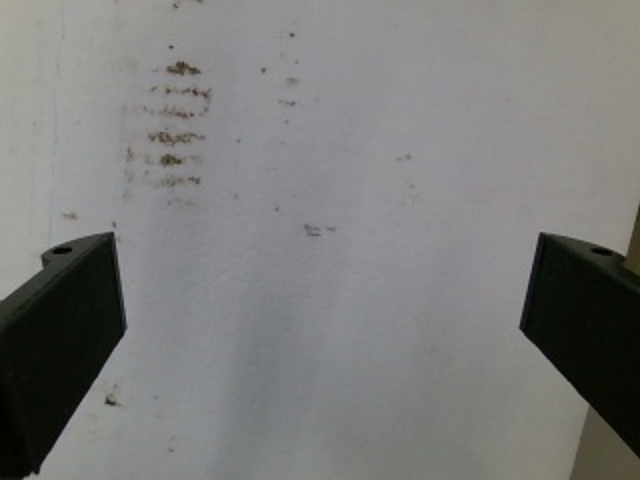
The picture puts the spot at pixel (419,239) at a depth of 23.0cm.
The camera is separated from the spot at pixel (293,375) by 23.4cm.
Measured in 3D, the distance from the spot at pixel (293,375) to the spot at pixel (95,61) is 19.1cm.
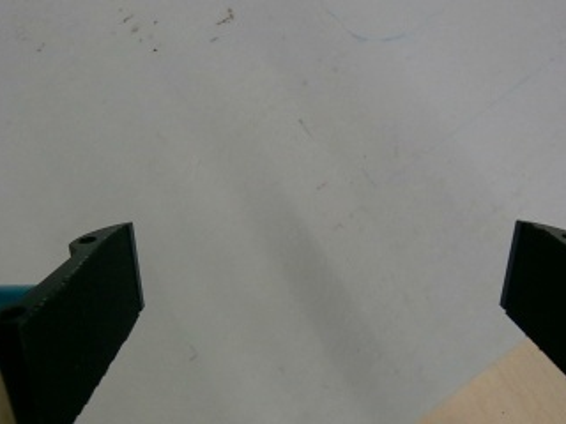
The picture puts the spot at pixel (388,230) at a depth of 24.0cm.
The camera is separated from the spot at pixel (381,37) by 26.0cm.
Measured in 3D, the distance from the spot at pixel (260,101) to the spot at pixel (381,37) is 9.3cm.
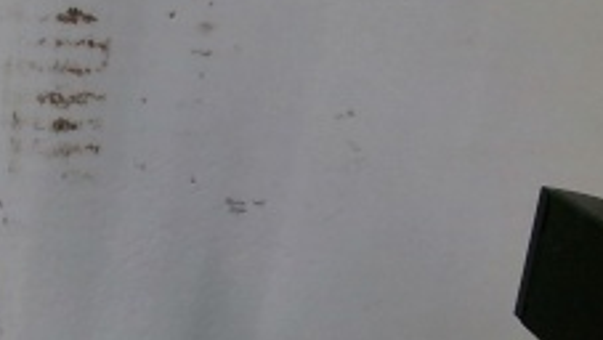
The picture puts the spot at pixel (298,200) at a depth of 24.8cm.
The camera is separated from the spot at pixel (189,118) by 24.0cm.
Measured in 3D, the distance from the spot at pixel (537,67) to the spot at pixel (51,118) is 20.3cm.
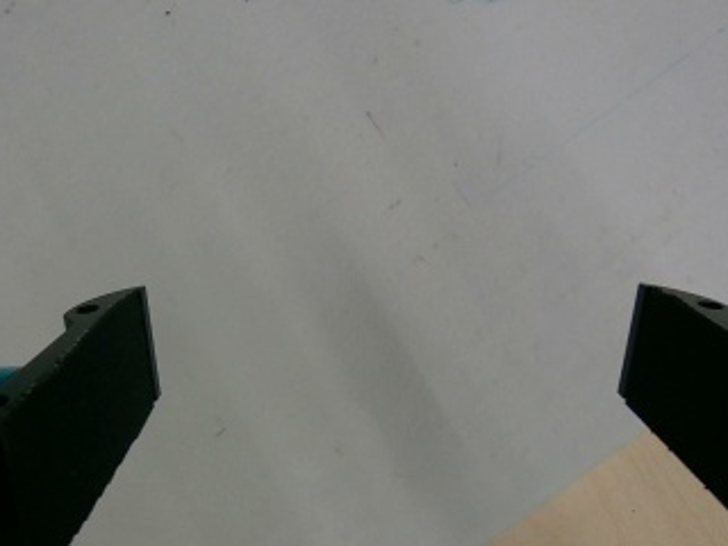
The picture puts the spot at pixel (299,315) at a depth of 22.6cm.
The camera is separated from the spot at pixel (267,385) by 22.2cm.
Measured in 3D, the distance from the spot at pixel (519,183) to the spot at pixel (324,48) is 11.3cm.
